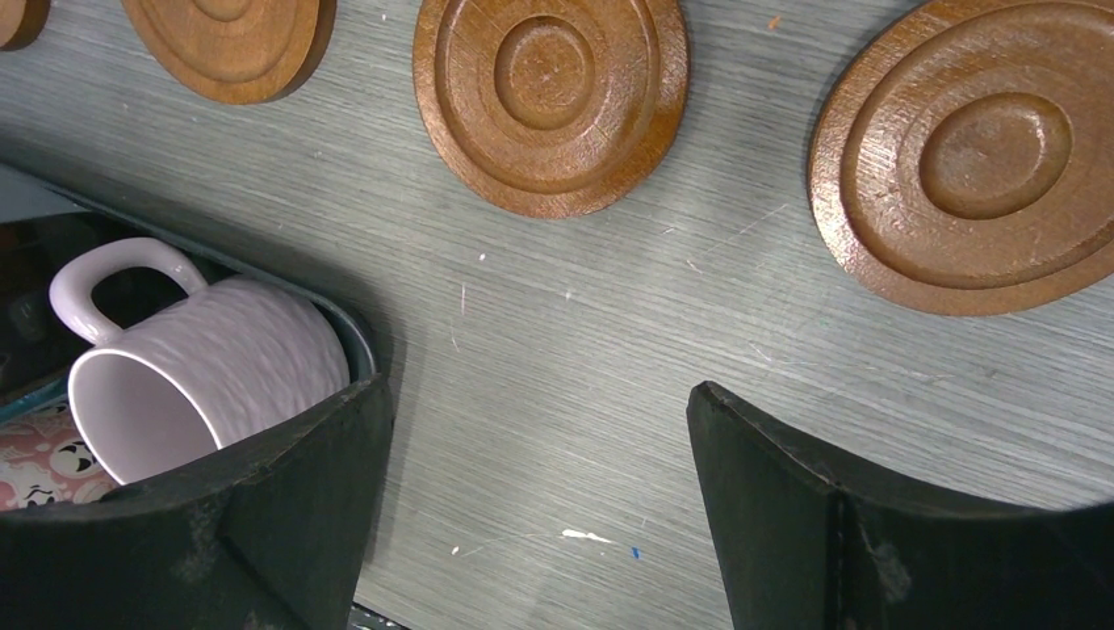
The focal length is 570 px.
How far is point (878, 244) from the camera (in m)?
0.20
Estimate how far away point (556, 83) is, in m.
0.22
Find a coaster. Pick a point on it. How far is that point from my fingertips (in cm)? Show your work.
Where the fingertips would meet: at (538, 391), depth ≈ 14.9 cm
Coaster: at (551, 78), depth ≈ 21.9 cm
Forward = object depth − fingertip depth = 21.9 − 14.9 = 7.0 cm
Right of the fingertips ≈ 0.3 cm
Down from the fingertips ≈ -11.2 cm
Straight-line distance = √(forward² + right² + down²) = √(7.0² + 0.3² + (-11.2)²) = 13.2 cm
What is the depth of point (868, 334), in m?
0.23
